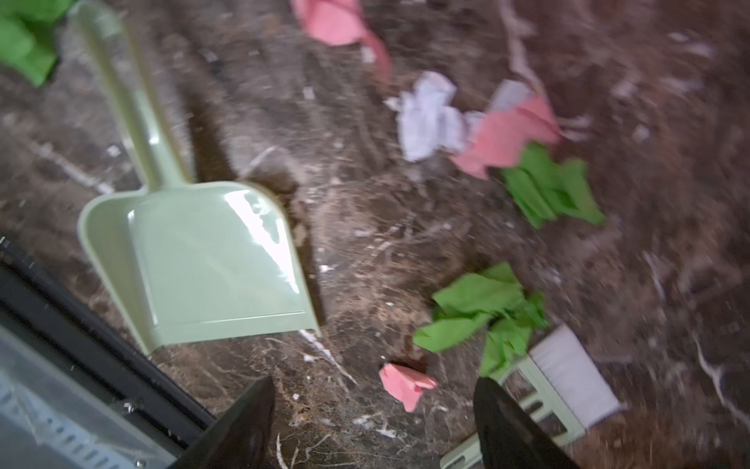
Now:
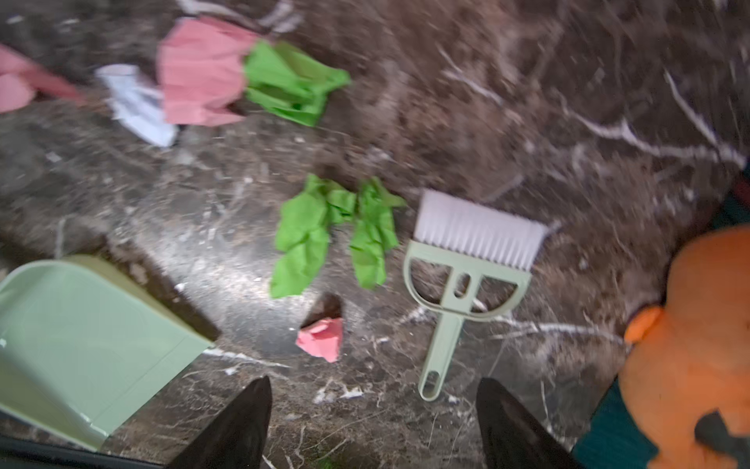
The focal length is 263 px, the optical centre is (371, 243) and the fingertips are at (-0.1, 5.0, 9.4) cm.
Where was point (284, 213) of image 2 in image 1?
[466, 281]
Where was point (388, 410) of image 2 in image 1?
[402, 460]
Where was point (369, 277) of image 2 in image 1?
[488, 369]
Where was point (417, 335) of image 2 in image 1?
[469, 420]
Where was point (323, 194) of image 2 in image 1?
[511, 289]
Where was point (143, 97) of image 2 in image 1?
[440, 116]
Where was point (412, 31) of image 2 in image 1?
[650, 208]
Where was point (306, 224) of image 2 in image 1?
[481, 304]
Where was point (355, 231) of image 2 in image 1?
[499, 324]
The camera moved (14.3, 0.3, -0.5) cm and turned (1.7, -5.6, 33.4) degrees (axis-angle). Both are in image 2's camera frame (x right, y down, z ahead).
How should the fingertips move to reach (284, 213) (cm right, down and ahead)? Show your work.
Same point in image 1: (466, 281)
Lens distortion: small
Corrected for the turn = (466, 281) rotated by (-1.7, 5.6, -33.4) degrees = (503, 222)
Disparity in x = 503 - 284 = 219 px
Pixels from centre = 503 - 371 = 132 px
Depth = (focal length × move right - pixels from centre × move ahead) / disparity = (263 × 14.3 - 132 × (-0.5)) / 219 = (3760.9 - (-66)) / 219 = 3826.9 / 219 = 17.5 cm
Right of the camera = (x - centre x) × depth / focal length = (284 - 371) × 17.5 / 263 = -5.8 cm
Down from the camera = (y - centre y) × depth / focal length = (213 - 243) × 17.5 / 263 = -2.0 cm
From the fingertips = (right, down, depth) - fingertips = (-5.8, -2.0, 17.5) - (-0.1, 5.0, 9.4) = (-5.7, -7.0, 8.1) cm
Between the fingers? no
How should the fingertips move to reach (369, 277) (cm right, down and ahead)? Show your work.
Same point in image 1: (488, 369)
Lens distortion: small
Corrected for the turn = (488, 369) rotated by (-1.7, 5.6, -33.4) degrees = (578, 287)
Disparity in x = 578 - 369 = 209 px
Pixels from centre = 578 - 371 = 207 px
Depth = (focal length × move right - pixels from centre × move ahead) / disparity = (263 × 14.3 - 207 × (-0.5)) / 209 = (3760.9 - (-103.5)) / 209 = 3864.4 / 209 = 18.5 cm
Right of the camera ≈ -0.2 cm
Down from the camera ≈ 2.2 cm
From the fingertips = (right, down, depth) - fingertips = (-0.2, 2.2, 18.5) - (-0.1, 5.0, 9.4) = (-0.1, -2.8, 9.1) cm
Between the fingers? no
